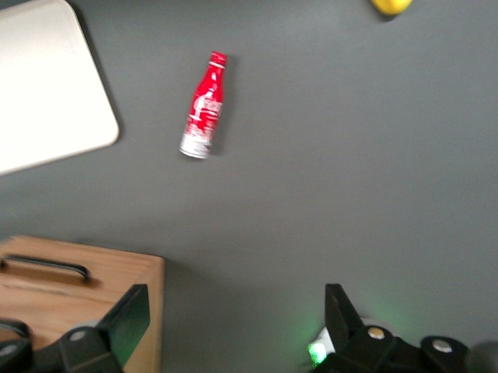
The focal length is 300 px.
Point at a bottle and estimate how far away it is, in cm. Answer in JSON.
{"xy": [208, 96], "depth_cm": 52.4}
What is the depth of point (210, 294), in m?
0.680
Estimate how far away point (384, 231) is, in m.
0.617
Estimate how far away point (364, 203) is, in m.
0.602
